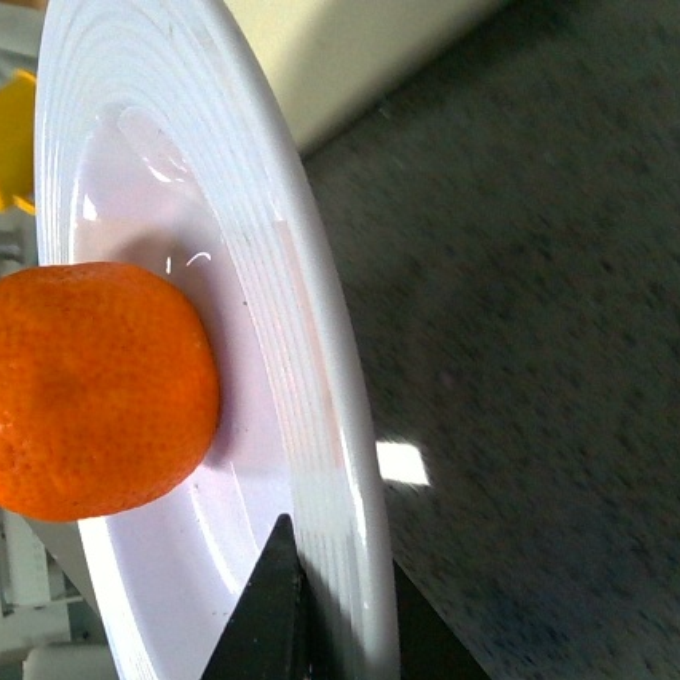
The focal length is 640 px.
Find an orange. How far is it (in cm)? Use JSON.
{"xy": [83, 390], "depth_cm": 13.5}
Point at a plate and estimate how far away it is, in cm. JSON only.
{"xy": [170, 168], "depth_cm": 14.6}
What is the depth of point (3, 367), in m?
0.133
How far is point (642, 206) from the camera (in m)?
0.124
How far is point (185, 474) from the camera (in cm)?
16.2
